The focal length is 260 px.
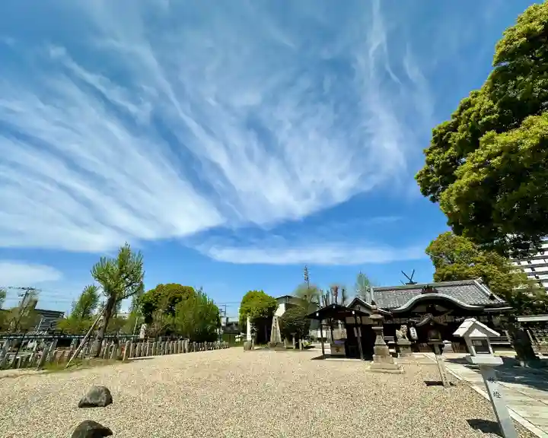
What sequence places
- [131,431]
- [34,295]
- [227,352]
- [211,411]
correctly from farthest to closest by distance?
[34,295]
[227,352]
[211,411]
[131,431]

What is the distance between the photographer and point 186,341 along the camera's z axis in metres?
22.6

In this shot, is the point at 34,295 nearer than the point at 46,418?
No

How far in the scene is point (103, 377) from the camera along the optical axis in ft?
31.1

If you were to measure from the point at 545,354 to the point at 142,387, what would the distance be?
18680 mm

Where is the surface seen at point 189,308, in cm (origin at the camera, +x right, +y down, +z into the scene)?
(-888, 936, 2702)

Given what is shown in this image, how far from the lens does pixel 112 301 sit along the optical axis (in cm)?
1573

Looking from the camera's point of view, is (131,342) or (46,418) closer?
(46,418)

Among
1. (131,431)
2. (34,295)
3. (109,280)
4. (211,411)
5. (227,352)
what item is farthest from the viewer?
(34,295)

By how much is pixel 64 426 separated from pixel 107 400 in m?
1.35

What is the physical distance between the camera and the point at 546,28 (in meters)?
6.00

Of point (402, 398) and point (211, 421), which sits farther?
point (402, 398)

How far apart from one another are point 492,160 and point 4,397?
13725mm

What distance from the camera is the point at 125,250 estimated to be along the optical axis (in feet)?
54.0

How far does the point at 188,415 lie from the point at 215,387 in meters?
2.84

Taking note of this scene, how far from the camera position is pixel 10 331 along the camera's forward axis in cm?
2436

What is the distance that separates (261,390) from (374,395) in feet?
9.92

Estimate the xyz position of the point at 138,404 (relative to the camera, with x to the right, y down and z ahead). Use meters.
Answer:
(-3.12, 4.29, 5.95)

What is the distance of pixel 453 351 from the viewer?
16469mm

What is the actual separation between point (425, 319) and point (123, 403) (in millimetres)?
17420

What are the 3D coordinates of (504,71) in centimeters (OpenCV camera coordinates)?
(587, -376, 656)

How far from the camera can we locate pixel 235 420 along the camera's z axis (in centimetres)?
488

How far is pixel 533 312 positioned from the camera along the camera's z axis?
66.0ft
